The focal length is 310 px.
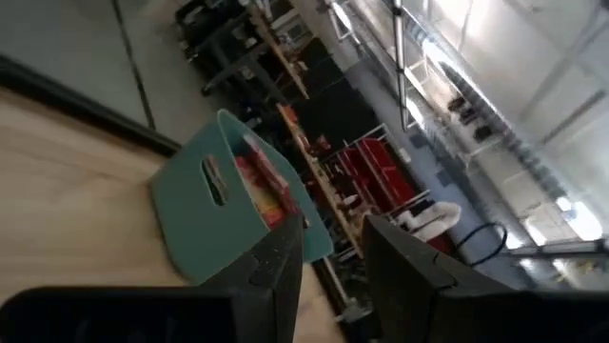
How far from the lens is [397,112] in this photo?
15.724ft

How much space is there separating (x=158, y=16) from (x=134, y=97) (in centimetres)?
197.8

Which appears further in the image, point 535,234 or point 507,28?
point 535,234

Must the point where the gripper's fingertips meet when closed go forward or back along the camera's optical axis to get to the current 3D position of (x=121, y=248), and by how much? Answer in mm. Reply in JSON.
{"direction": "forward", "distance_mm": 168}

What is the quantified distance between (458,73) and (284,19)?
2581 mm

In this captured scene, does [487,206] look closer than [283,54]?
No

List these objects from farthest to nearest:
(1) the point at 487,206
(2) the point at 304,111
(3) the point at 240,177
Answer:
(2) the point at 304,111 → (1) the point at 487,206 → (3) the point at 240,177

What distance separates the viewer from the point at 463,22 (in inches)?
132.65

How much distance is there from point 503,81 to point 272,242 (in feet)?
13.453

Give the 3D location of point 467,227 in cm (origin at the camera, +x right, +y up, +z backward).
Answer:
(231.3, -75.7, -439.4)

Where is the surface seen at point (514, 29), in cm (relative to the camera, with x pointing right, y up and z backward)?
(194.7, 136.0, -285.2)

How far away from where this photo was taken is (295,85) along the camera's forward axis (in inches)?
169.94

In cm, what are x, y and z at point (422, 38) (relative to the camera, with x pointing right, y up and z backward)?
(151.3, 176.1, -397.2)

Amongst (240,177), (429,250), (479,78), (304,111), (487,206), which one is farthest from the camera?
(304,111)

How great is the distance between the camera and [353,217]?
325.2cm

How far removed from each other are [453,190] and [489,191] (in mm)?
468

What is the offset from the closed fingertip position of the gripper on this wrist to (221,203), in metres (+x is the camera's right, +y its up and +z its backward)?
(-0.100, -0.012, -0.216)

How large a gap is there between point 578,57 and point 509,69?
751 millimetres

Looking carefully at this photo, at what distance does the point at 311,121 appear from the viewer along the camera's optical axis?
4.739m

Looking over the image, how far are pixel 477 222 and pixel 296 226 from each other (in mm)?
4972

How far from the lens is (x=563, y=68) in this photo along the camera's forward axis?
2.632 m

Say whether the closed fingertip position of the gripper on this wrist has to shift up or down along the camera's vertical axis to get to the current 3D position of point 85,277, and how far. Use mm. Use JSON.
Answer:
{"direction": "down", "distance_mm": 59}

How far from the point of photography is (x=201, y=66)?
3.910 m

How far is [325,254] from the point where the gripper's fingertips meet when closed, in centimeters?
40.5

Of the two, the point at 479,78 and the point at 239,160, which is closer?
the point at 239,160

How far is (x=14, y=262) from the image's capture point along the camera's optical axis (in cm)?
19.4

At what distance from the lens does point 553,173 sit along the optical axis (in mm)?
3312
